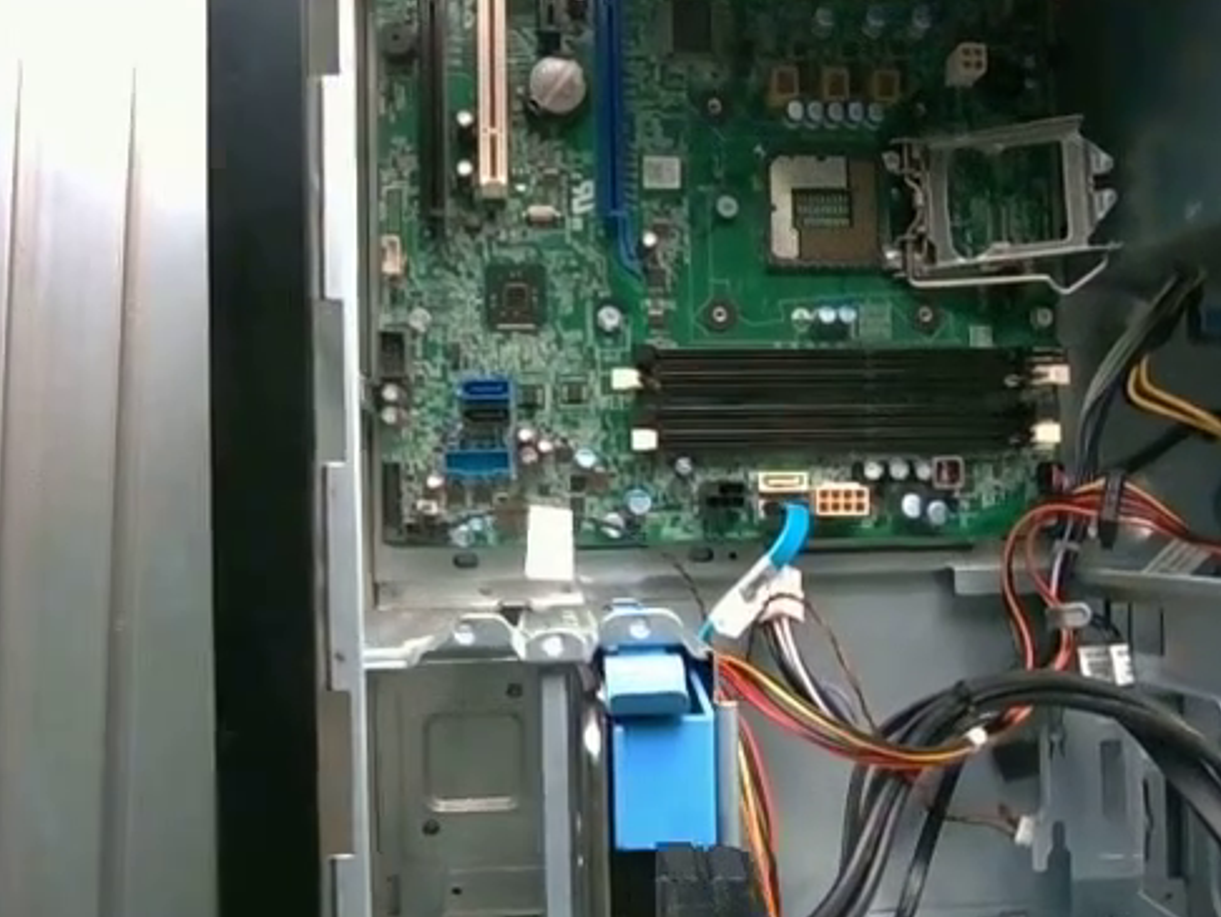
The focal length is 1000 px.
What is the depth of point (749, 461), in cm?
35.0
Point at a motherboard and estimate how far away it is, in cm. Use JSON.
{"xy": [742, 194], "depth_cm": 35.2}
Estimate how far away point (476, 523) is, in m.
0.34
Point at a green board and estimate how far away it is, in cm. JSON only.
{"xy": [724, 23], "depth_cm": 35.2}
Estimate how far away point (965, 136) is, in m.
0.35
